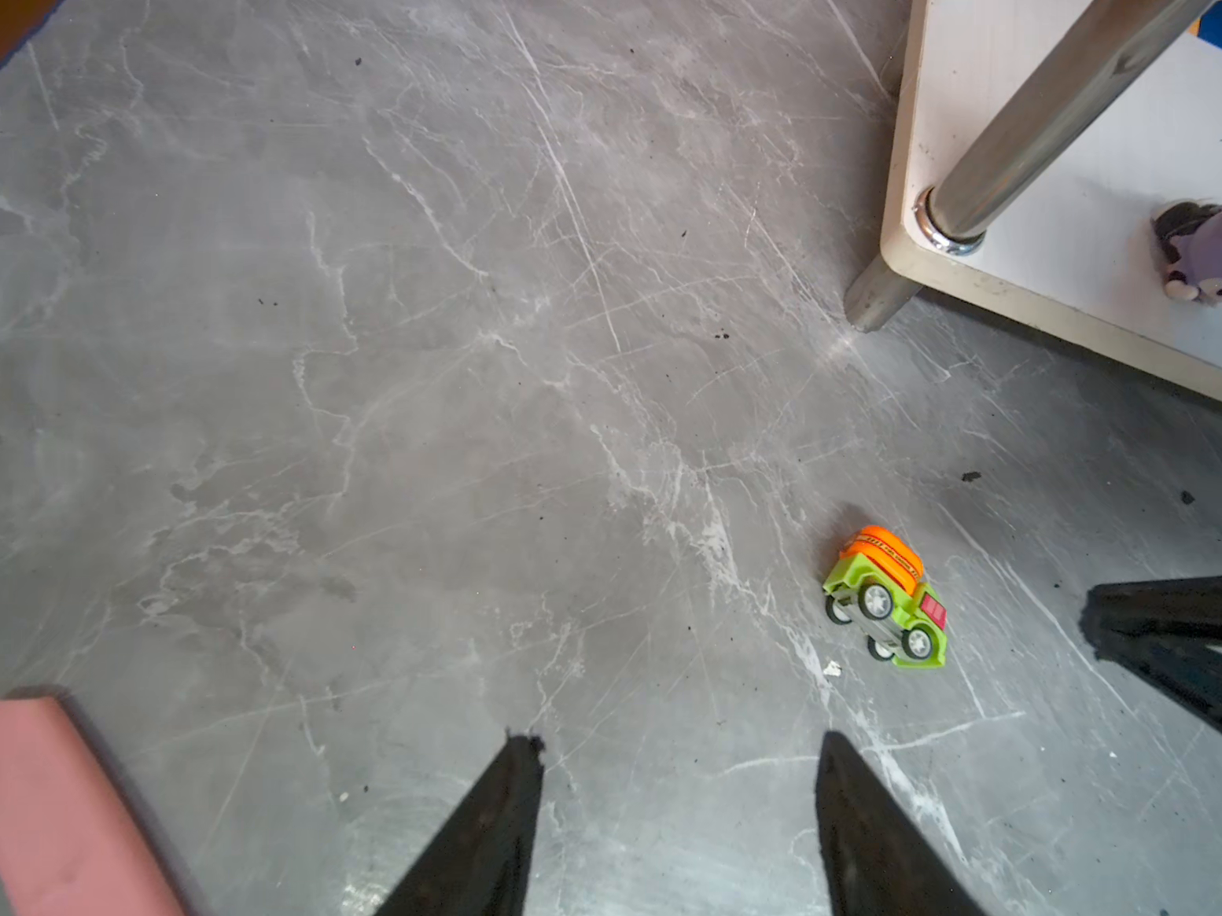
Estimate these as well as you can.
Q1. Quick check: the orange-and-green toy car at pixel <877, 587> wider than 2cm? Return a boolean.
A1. True

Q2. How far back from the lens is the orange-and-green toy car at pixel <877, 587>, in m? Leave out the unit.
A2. 0.208

